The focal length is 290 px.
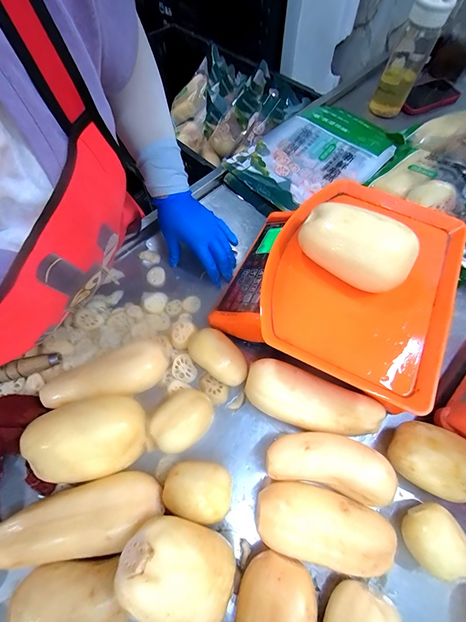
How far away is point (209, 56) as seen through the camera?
84.0 centimetres

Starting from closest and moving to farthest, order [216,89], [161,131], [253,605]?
1. [253,605]
2. [161,131]
3. [216,89]

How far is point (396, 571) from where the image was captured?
33.3cm

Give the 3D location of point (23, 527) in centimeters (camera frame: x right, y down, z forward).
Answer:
(-22.2, 22.9, 30.3)

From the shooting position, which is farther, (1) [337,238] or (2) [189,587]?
(1) [337,238]

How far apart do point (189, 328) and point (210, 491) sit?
0.211 m

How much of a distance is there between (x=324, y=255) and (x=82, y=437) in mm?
346

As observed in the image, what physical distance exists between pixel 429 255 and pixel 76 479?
1.709 feet

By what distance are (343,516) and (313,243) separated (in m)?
0.304

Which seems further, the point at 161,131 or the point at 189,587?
the point at 161,131

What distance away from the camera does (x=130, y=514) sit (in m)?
0.299

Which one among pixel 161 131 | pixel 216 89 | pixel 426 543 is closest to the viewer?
pixel 426 543

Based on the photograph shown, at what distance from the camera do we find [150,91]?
38.9cm

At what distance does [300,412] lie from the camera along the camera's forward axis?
0.357 meters

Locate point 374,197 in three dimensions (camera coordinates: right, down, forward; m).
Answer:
(0.209, -0.166, 0.421)

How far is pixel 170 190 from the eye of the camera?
16.68 inches

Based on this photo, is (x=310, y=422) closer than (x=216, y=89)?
Yes

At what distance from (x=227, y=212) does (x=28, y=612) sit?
0.600 meters

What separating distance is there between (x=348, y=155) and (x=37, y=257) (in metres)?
0.612

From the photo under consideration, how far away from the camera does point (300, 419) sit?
361 millimetres

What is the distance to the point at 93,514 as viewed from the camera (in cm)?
29.6

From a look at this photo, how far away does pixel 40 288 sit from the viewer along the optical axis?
22.3 centimetres

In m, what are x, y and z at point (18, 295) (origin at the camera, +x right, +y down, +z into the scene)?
(-0.156, -0.012, 0.208)
